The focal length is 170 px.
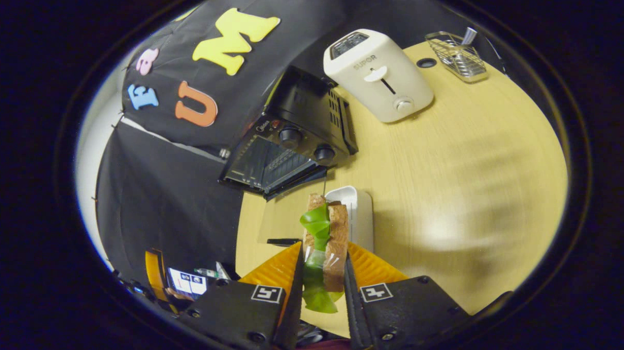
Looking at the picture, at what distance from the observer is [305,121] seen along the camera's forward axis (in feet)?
0.783

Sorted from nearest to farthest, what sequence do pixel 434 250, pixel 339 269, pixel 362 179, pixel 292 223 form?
pixel 339 269
pixel 434 250
pixel 362 179
pixel 292 223

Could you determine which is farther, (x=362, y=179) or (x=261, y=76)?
(x=261, y=76)

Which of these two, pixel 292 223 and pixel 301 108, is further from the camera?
pixel 292 223

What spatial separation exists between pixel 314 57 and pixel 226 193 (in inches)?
45.84

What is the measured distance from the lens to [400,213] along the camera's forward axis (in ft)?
0.668

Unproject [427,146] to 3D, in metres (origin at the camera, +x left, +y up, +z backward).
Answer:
(-0.181, 0.052, -0.212)

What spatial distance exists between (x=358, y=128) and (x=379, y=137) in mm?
69

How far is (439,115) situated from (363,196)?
0.218m

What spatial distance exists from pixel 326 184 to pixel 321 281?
0.265m

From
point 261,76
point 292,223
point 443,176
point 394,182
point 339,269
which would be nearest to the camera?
point 339,269

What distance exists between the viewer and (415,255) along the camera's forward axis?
15.8cm

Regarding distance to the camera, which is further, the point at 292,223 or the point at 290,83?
the point at 292,223

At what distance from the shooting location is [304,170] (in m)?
0.372

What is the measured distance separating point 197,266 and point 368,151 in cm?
135.1

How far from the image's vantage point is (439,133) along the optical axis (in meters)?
0.202

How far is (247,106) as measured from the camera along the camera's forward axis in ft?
2.286

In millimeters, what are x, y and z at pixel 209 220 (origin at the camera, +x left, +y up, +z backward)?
(761, -375, -1007)

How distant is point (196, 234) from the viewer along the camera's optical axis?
91.0 cm

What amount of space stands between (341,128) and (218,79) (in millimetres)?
666

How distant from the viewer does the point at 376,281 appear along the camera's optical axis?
70mm

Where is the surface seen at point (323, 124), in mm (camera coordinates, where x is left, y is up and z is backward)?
(-18, 96, -266)

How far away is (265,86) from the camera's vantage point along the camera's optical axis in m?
0.590
